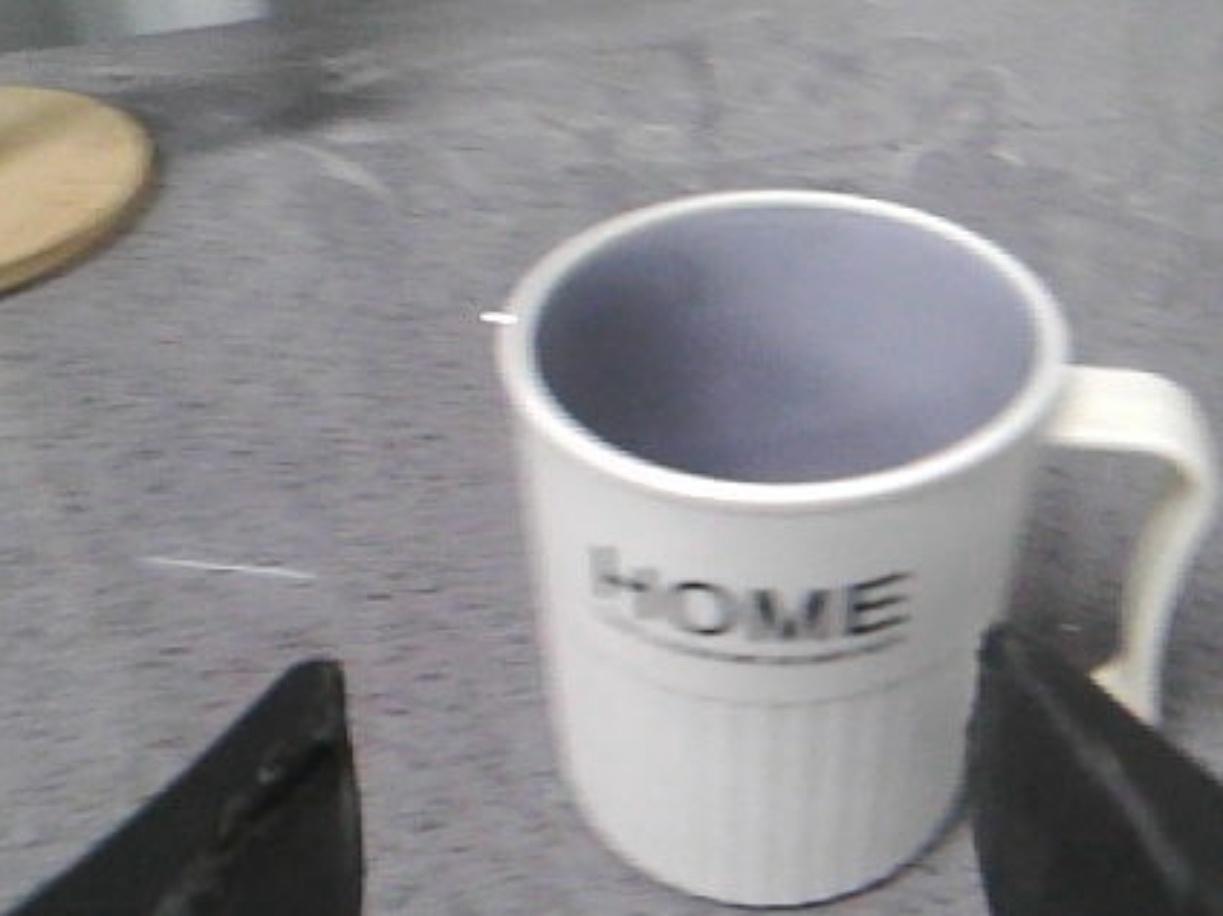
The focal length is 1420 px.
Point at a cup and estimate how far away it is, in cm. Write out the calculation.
Pixel: (790, 400)
Endpoints: (824, 195), (921, 850)
Span in pixels = sqrt((921 - 824)**2 + (850 - 195)**2) = 662 px
Real span ~ 11.4 cm
Distance from the camera = focal length * real span / span in pixels = 1420 * 11.4 / 662 = 24.5 cm
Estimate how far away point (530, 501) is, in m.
0.221
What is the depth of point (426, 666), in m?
0.292
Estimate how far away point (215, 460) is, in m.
0.348
